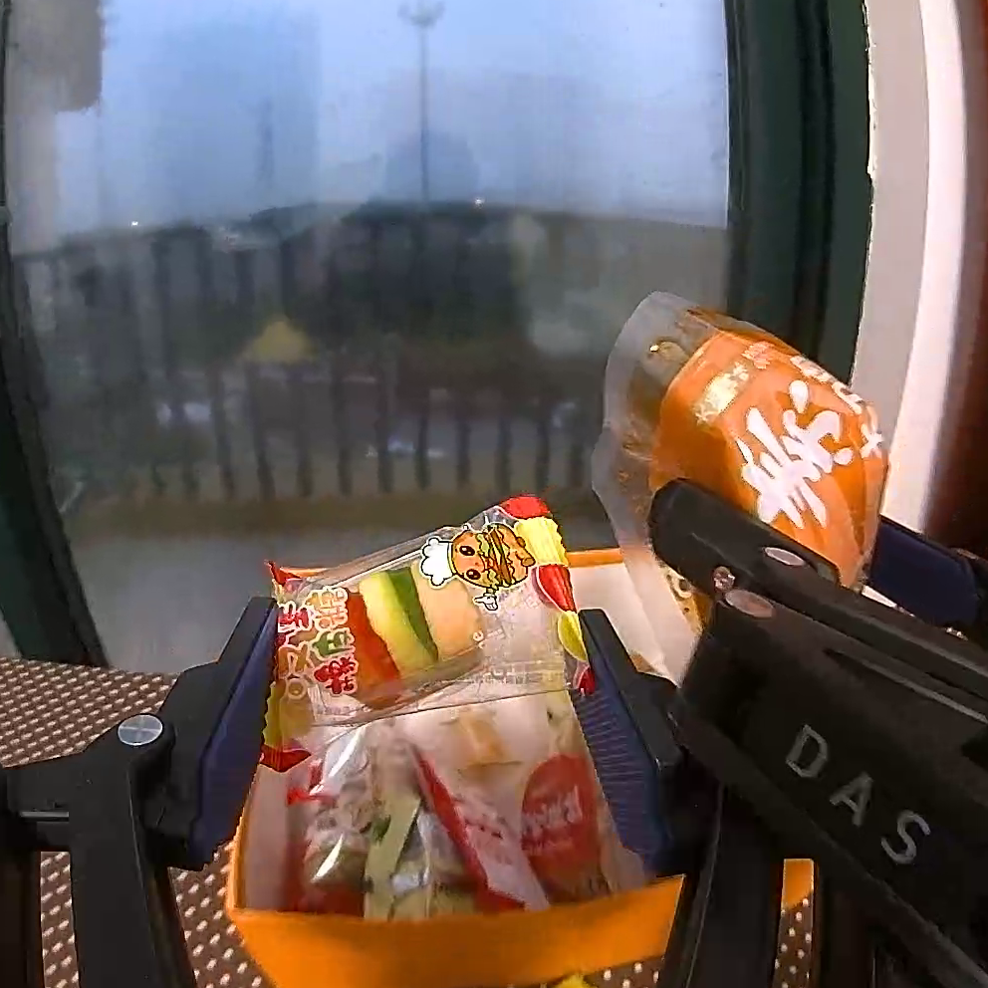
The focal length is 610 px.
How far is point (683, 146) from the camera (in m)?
0.478
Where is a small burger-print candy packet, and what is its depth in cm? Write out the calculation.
Pixel: (449, 616)
Edges: (385, 550), (429, 706)
Size in the image = sqrt((429 - 385)^2 + (706 - 550)^2) = 162 px
Actual size: about 3.2 cm
Distance from the camera = focal length * actual size / size in the image = 610 * 3.2 / 162 = 12.0 cm
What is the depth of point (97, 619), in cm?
65.7
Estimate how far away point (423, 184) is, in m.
0.489
